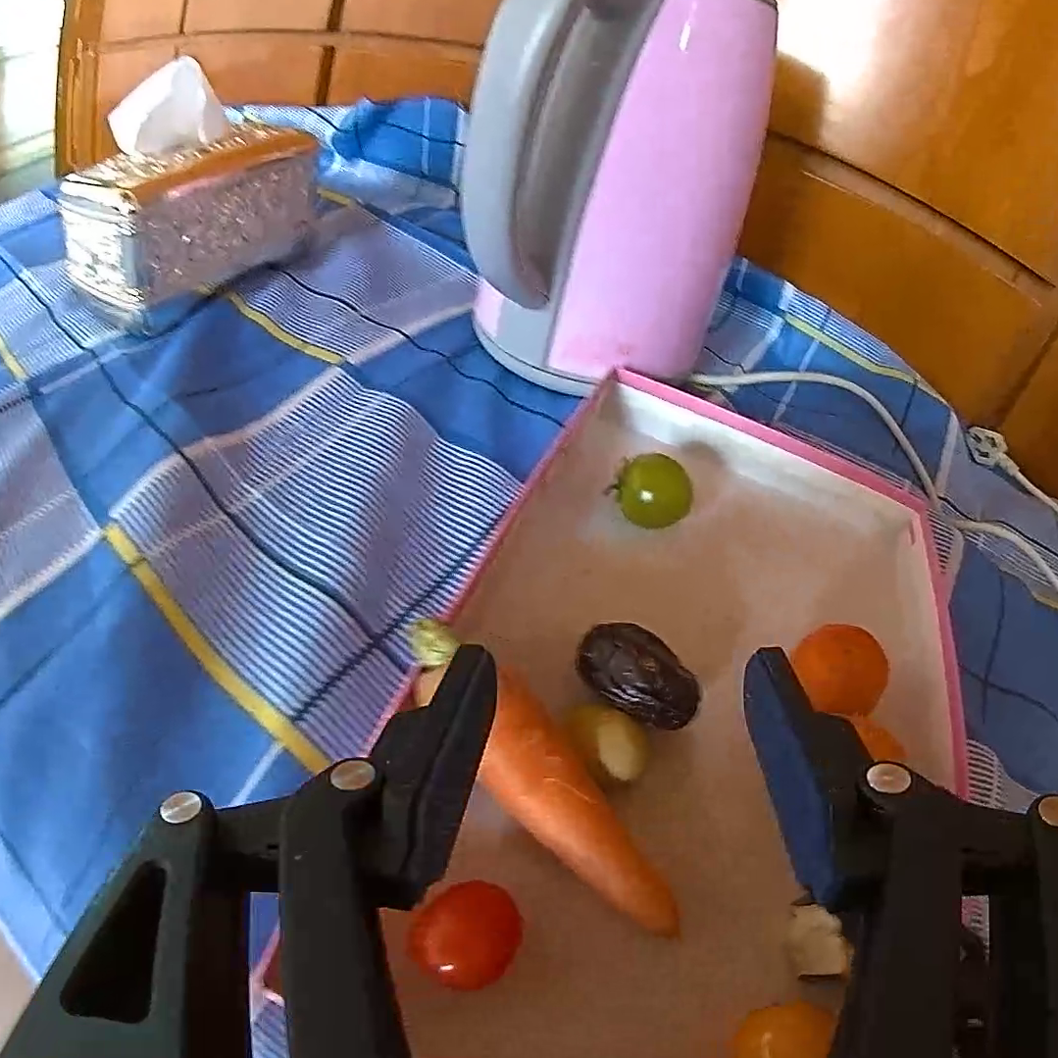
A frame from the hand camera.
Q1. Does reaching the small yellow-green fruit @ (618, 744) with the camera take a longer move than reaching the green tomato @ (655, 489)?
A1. no

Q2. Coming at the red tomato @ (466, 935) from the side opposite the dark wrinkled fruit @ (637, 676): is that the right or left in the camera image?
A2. left

